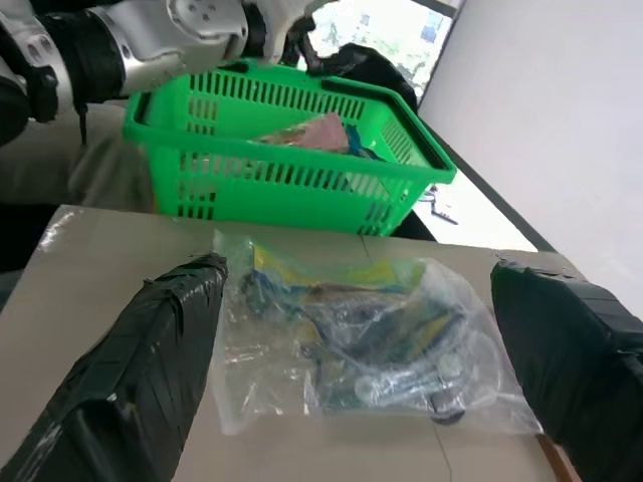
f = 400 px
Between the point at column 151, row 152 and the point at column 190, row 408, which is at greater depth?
The point at column 151, row 152.
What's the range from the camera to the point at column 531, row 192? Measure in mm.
832 mm.
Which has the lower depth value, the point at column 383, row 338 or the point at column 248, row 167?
The point at column 383, row 338.
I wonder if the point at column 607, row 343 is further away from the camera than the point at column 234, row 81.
No.
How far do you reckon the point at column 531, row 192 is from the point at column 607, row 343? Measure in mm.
880 mm.
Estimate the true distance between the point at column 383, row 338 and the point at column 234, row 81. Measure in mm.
469 mm.
